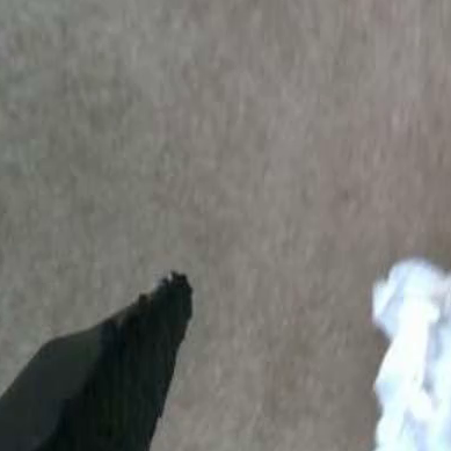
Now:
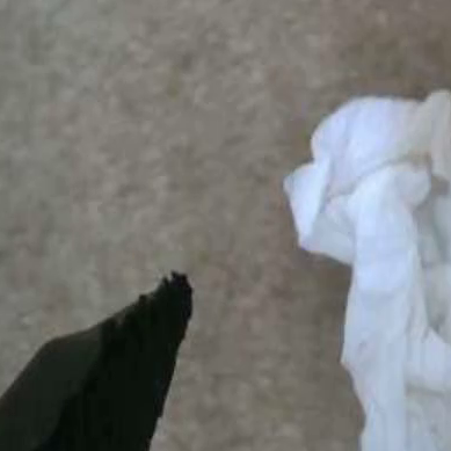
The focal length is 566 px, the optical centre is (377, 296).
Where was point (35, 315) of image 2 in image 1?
[210, 283]
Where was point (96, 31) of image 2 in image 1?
[301, 155]
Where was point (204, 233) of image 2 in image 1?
[327, 289]
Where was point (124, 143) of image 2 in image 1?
[297, 219]
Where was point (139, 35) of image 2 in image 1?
[325, 170]
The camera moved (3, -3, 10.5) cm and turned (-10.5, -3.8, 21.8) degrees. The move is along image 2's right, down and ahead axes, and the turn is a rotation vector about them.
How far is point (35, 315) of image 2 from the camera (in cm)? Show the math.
Same point in image 1: (210, 283)
Lens distortion: small
With the camera's turn undone = (210, 283) rotated by (10.5, 3.8, -21.8) degrees = (235, 238)
Parallax in x = 235 - 35 = 200 px
Pixels from centre = 235 - 377 = -142 px
Depth = (focal length * move right - pixels from centre * move ahead) / parallax = (566 * 3 - (-142) * 10.5) / 200 = (1698 - (-1491)) / 200 = 3189 / 200 = 15.9 cm
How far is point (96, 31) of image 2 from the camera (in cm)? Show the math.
Same point in image 1: (301, 155)
Lens distortion: small, but non-square pixels can throw off triangulation
Depth by eye: about 14.5 cm
